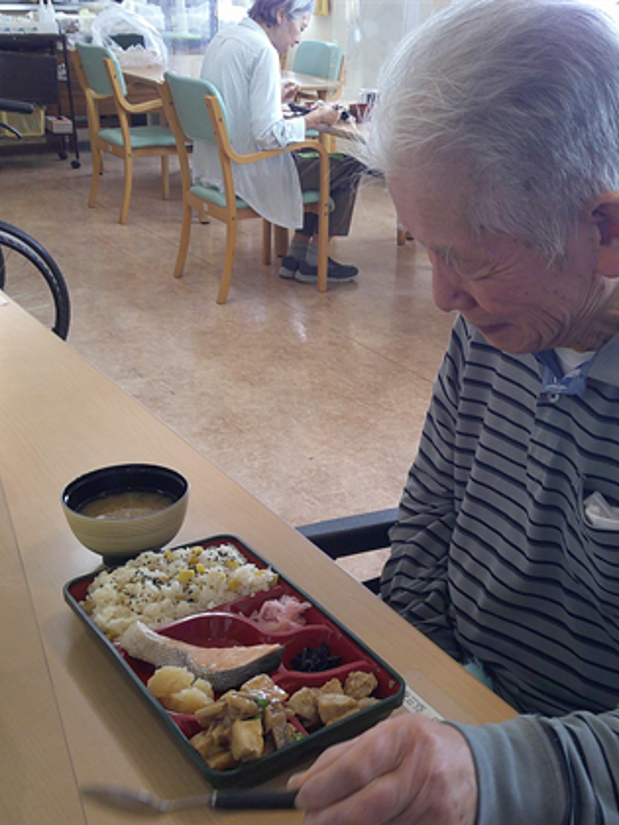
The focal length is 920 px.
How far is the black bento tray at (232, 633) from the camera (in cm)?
73.2
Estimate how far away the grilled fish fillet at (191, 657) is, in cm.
75.0
